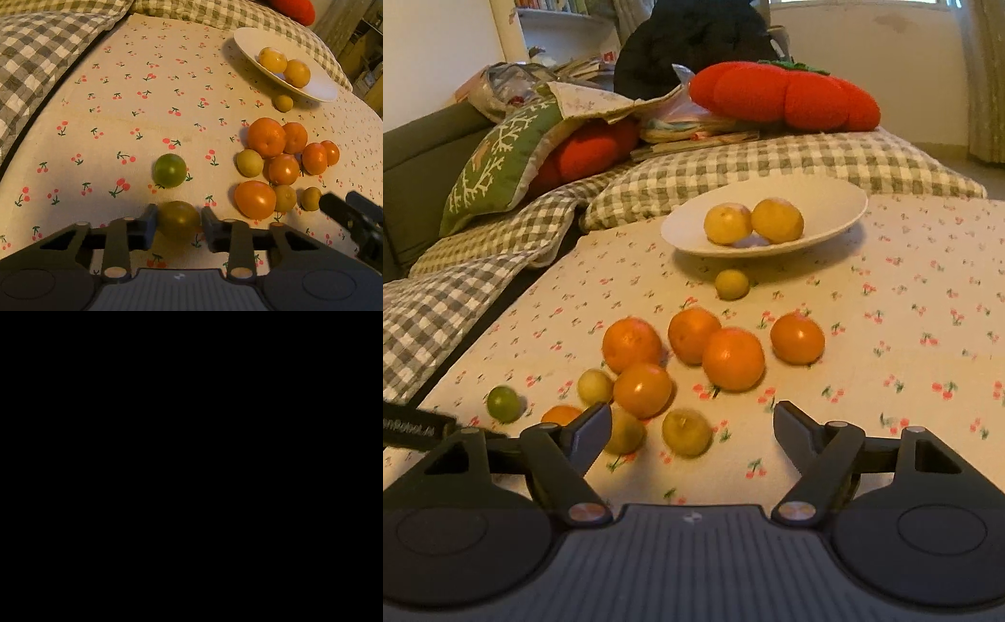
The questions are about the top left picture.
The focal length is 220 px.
Along the camera's viewing axis, point 143,146 is 19.8 centimetres out.
From the camera's viewpoint, the closer of the cherry-print cloth at 128,102 and point 146,22 is the cherry-print cloth at 128,102.
From the lens, the olive-green fruit at 179,219 is about 14.4 centimetres away.
From the viewpoint, point 163,97 is farther than point 185,256 by approximately 9.1 centimetres.
The picture puts point 329,303 at a depth of 3.8 centimetres.
Measured in 3D, the distance from point 320,282 to the olive-green fruit at 179,219 is 10.9 centimetres.
Seen from the camera, point 333,134 lies at a depth of 30.4 centimetres.
